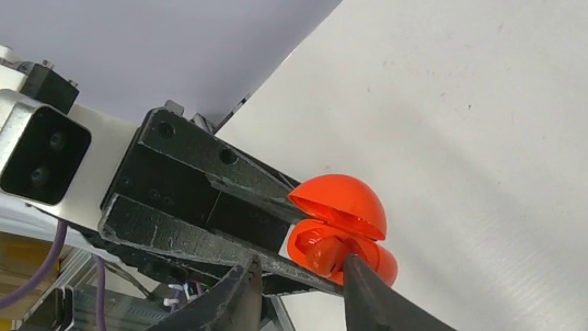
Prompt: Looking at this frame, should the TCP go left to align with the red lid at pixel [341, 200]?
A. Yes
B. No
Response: B.

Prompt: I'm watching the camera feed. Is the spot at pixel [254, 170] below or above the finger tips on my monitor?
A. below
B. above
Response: B.

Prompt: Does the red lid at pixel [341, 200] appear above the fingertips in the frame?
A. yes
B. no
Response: A.

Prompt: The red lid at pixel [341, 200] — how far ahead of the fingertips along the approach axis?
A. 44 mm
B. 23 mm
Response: B.

